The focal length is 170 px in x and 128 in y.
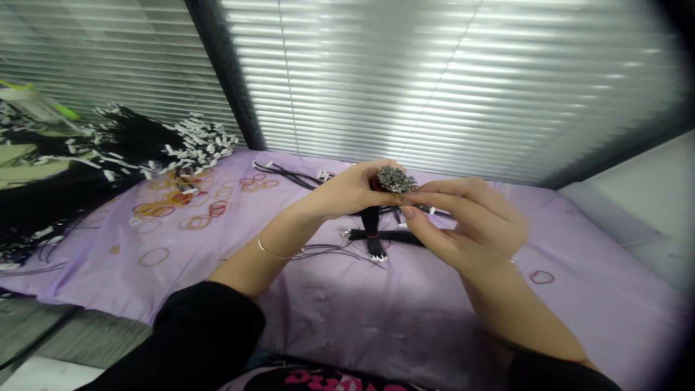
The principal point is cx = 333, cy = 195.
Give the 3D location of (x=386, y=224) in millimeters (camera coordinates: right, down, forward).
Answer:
(125, 93, 407)

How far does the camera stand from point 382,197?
0.545 ft

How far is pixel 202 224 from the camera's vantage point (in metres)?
0.380

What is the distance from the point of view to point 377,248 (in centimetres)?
33.7

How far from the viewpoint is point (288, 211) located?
183mm

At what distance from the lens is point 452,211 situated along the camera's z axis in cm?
12.7

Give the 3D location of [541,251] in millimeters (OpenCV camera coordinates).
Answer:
(451, 162, 371)

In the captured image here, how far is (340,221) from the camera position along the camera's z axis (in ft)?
1.335

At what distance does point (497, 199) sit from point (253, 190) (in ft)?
1.602

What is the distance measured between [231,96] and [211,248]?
1.745 feet

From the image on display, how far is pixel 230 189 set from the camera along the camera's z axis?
0.470 m

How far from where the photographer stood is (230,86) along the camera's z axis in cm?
46.3

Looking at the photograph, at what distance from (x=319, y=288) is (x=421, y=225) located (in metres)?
0.252

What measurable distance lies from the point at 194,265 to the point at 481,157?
2.693 feet

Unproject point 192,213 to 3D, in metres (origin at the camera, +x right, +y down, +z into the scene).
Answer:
(-0.332, 0.058, 0.401)

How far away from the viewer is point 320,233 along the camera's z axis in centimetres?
38.0

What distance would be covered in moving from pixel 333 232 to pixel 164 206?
0.418 m

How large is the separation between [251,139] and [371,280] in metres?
0.662
